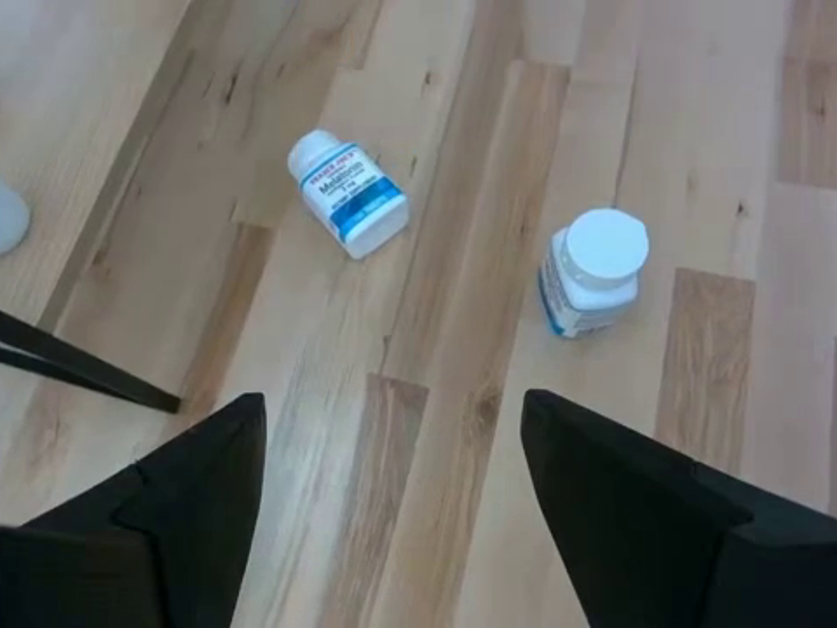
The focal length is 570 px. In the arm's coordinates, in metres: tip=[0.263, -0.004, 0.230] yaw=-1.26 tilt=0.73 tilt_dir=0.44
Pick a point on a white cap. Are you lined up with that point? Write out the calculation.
White cap: pixel (319, 142)
Where the gripper would land if lowered vertically: (408, 502)
Offset right in the picture ≈ -0.048 m
Offset up in the picture ≈ 0.230 m
Picture right, in the arm's axes = (cos(yaw), sin(yaw)) = (cos(-1.26), sin(-1.26)) = (0.306, -0.952)
Picture up, in the arm's axes = (-sin(yaw), cos(yaw)) = (0.952, 0.306)
Move = offset right · picture right + offset up · picture up = -0.048 · (0.306, -0.952) + 0.230 · (0.952, 0.306) = (0.204, 0.116) m
Goal = tip + move = (0.263, -0.004) + (0.204, 0.116) = (0.467, 0.112) m
Length of the move = √(0.204² + 0.116²) = 0.235 m
Lined up (within 0.02 m)? 0.235 ≥ 0.02, so no
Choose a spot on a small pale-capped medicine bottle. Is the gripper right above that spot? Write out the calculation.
Small pale-capped medicine bottle: pixel (358, 203)
Where the gripper would land if lowered vertically: (408, 502)
Offset right in the picture ≈ -0.022 m
Offset up in the picture ≈ 0.179 m
Picture right, in the arm's axes = (cos(yaw), sin(yaw)) = (cos(-1.26), sin(-1.26)) = (0.306, -0.952)
Picture up, in the arm's axes = (-sin(yaw), cos(yaw)) = (0.952, 0.306)
Move = offset right · picture right + offset up · picture up = -0.022 · (0.306, -0.952) + 0.179 · (0.952, 0.306) = (0.164, 0.076) m
Goal = tip + move = (0.263, -0.004) + (0.164, 0.076) = (0.427, 0.072) m
Length of the move = √(0.164² + 0.076²) = 0.181 m
Lined up (within 0.02 m)? 0.181 ≥ 0.02, so no
